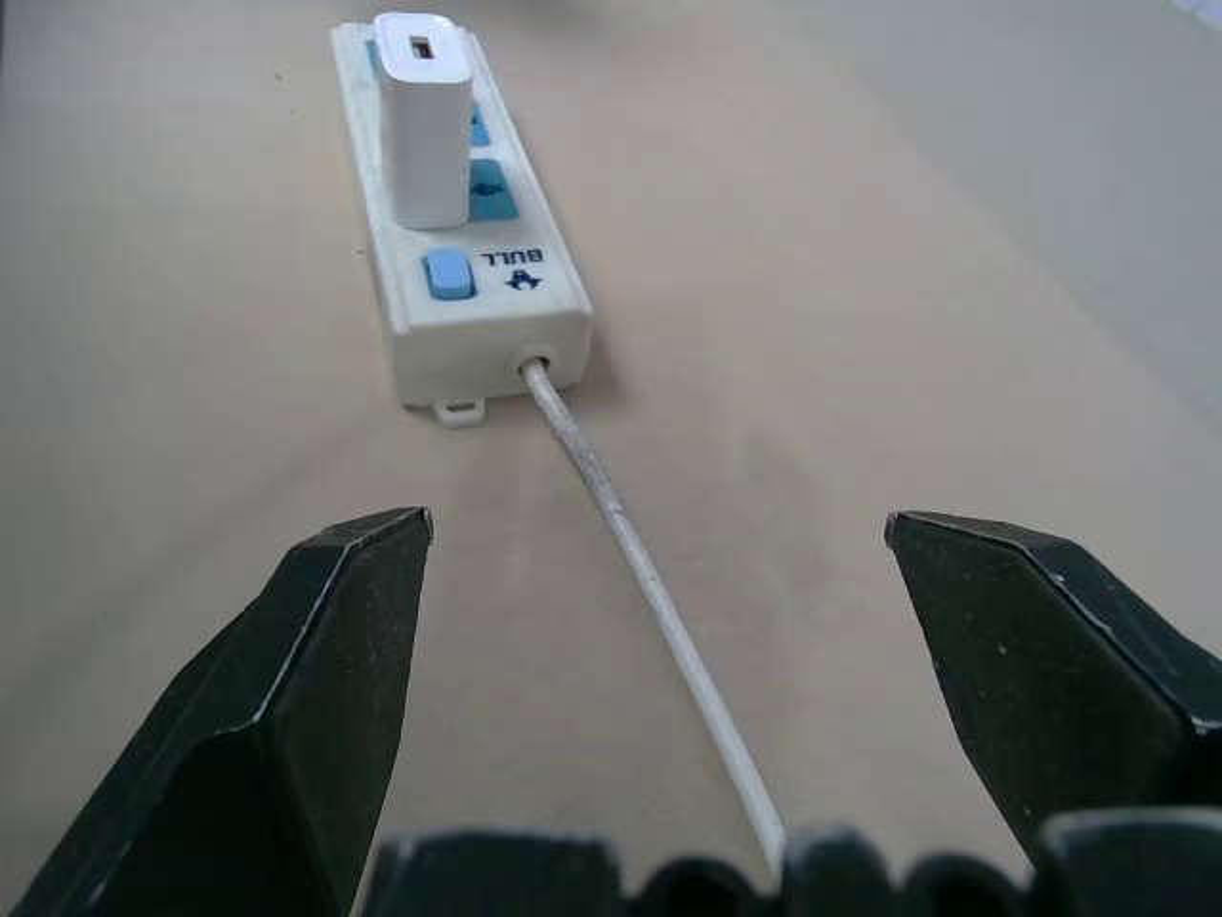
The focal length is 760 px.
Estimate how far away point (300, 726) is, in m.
0.062
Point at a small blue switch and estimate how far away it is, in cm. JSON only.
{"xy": [447, 268], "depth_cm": 21.3}
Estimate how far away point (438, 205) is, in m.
0.221
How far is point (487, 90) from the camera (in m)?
0.280
